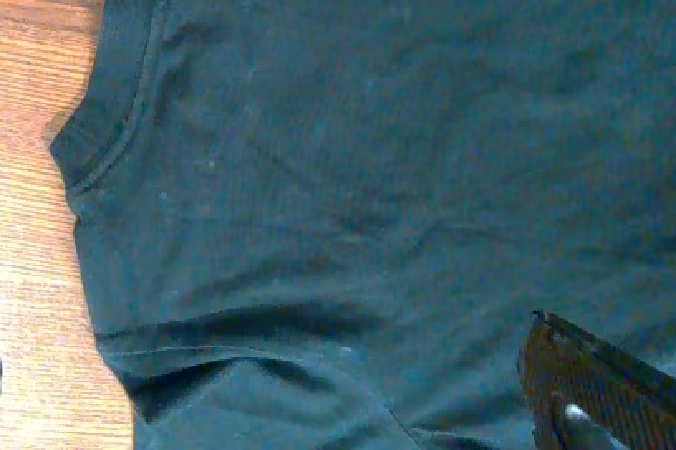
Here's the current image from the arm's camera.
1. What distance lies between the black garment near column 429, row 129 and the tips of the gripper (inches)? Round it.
around 6 in
